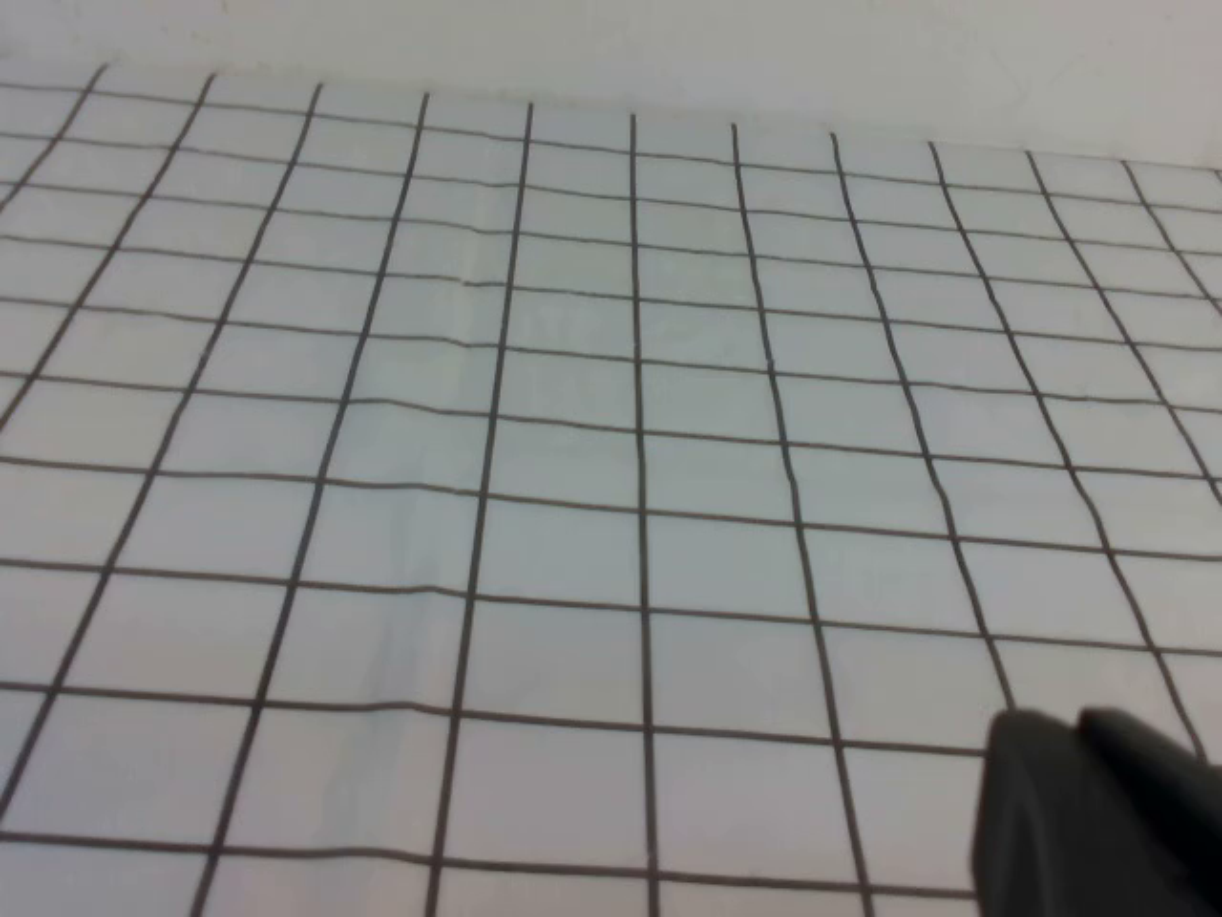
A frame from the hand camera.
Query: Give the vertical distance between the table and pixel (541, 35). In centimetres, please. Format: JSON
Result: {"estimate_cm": 3.2}
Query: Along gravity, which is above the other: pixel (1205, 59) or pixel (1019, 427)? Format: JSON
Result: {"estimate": "pixel (1205, 59)"}
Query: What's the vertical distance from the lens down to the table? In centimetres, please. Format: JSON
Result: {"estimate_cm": 24.6}
